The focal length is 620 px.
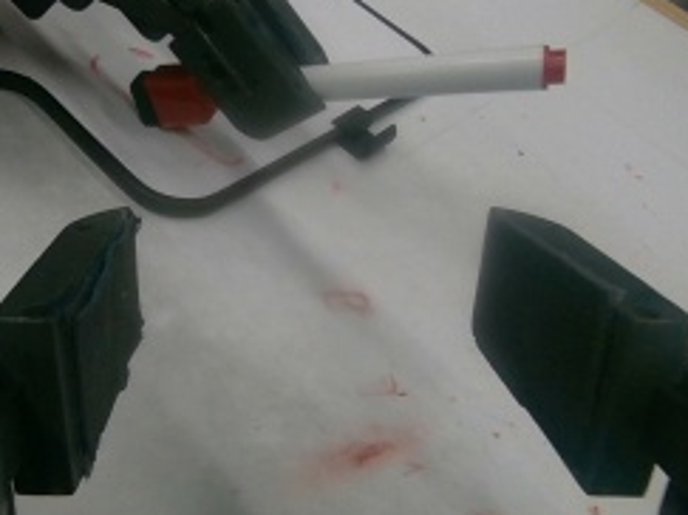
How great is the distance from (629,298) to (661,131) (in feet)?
0.884

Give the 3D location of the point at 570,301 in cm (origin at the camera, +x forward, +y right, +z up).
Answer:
(8.5, 2.9, -0.6)

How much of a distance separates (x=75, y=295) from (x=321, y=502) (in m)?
0.092

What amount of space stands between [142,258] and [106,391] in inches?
3.45

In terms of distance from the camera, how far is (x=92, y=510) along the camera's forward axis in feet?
0.402

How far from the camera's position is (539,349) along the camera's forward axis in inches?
3.60

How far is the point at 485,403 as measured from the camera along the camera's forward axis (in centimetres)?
17.7

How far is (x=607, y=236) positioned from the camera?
0.246 meters

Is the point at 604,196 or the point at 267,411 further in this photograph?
the point at 604,196

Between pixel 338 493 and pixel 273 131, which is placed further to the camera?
pixel 273 131

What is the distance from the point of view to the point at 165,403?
5.58 inches

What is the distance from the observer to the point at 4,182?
160mm

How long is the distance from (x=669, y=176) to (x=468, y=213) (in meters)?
0.119

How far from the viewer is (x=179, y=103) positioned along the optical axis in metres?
0.178

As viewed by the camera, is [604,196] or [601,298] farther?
[604,196]

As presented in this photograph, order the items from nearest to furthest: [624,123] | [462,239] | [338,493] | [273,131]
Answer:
[338,493]
[273,131]
[462,239]
[624,123]

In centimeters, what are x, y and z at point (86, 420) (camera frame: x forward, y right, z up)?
(7.2, -3.1, -2.0)

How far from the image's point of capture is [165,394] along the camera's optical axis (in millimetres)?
143

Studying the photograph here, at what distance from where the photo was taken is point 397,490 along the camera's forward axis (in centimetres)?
15.1

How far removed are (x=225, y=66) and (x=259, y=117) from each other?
0.017m

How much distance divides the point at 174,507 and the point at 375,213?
113 millimetres

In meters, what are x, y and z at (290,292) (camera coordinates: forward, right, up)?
(0.174, -0.016, -0.010)

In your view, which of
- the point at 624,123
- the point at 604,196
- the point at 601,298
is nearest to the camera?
the point at 601,298
